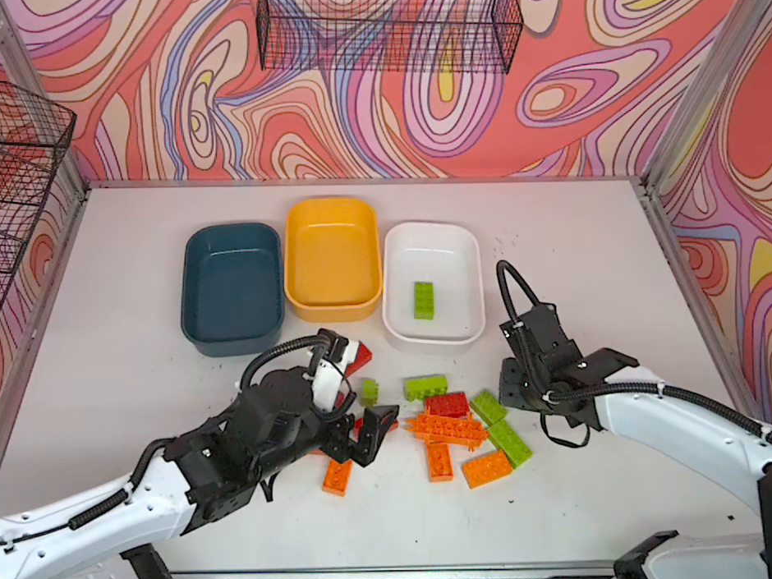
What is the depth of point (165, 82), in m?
1.115
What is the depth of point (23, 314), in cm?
107.3
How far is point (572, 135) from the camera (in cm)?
121.4
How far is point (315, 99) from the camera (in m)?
1.151
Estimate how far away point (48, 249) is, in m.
1.172
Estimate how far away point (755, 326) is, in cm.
98.4
